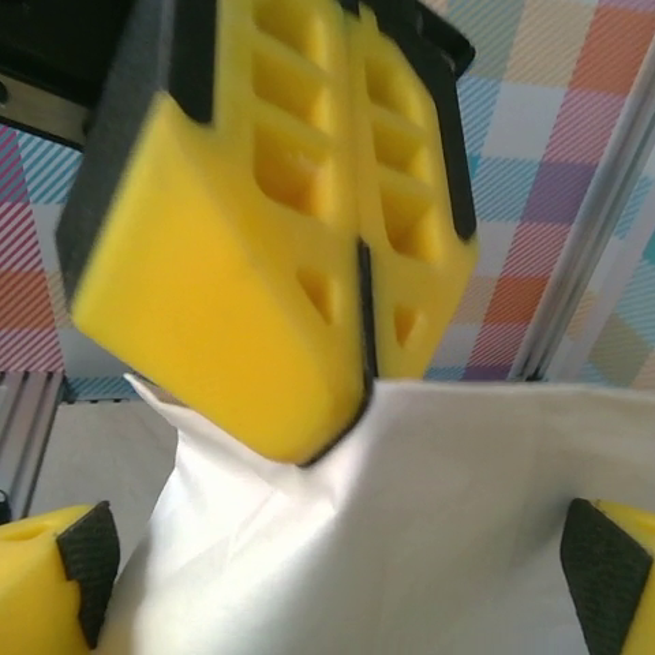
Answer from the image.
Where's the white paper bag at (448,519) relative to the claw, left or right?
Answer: right
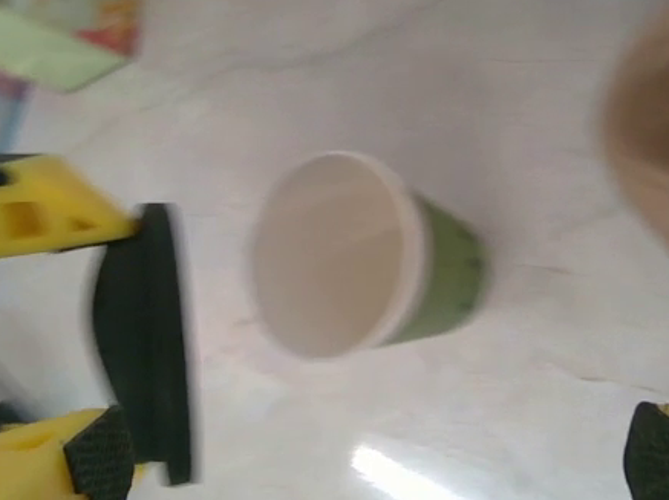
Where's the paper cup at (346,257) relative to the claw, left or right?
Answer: left
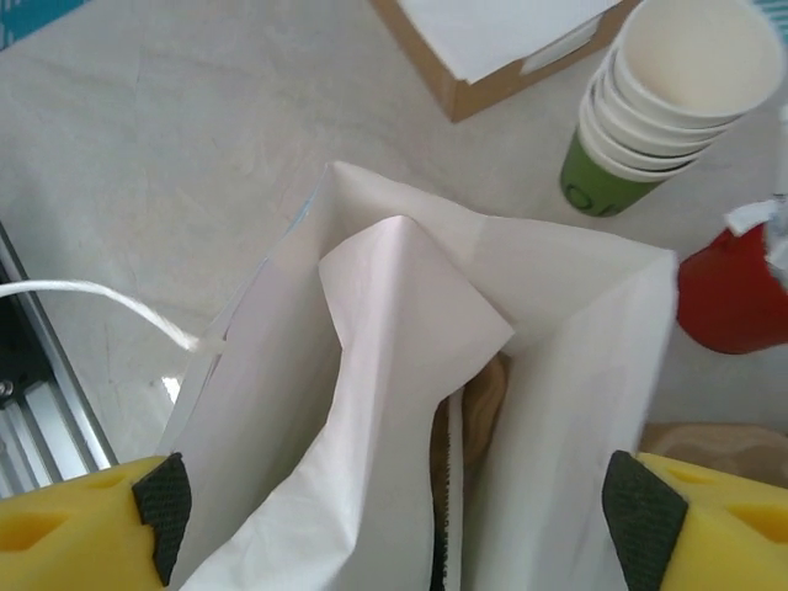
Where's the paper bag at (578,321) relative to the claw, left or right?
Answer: right
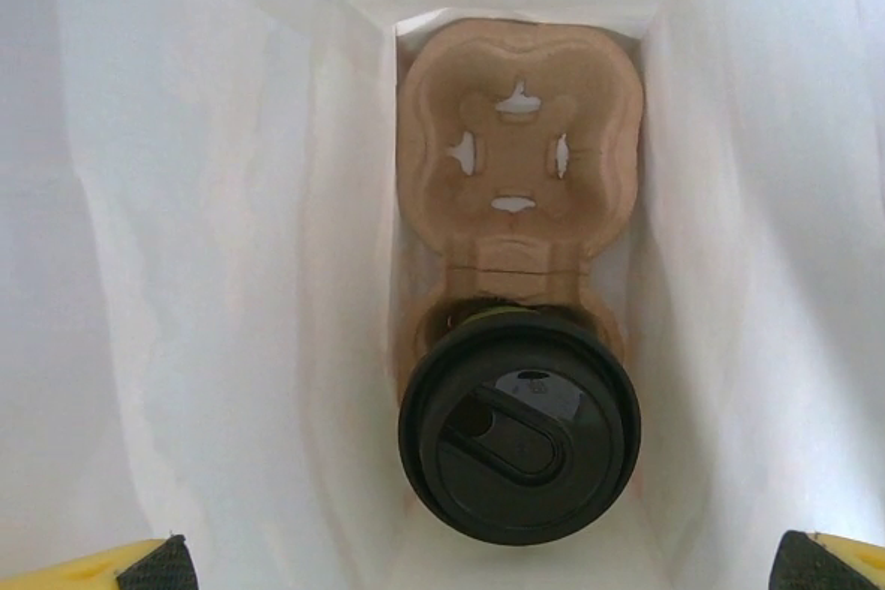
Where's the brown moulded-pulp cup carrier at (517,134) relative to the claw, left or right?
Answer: right
